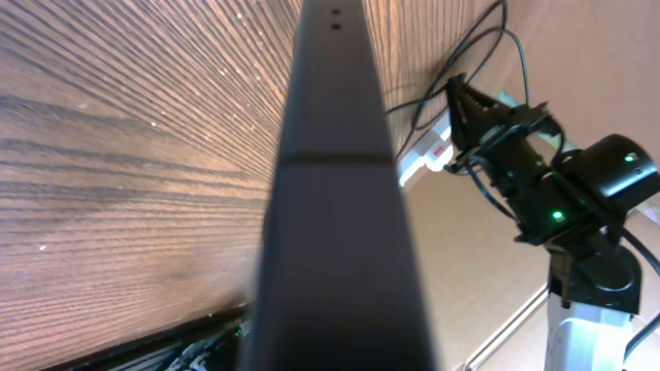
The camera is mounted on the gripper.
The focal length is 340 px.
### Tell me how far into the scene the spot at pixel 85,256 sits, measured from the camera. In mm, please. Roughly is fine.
Somewhere near 190 mm.

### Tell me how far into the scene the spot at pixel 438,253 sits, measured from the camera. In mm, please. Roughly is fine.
Somewhere near 951 mm.

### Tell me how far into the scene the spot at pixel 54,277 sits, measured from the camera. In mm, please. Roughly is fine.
Somewhere near 184 mm.

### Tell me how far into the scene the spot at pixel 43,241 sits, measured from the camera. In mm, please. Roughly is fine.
Somewhere near 162 mm.

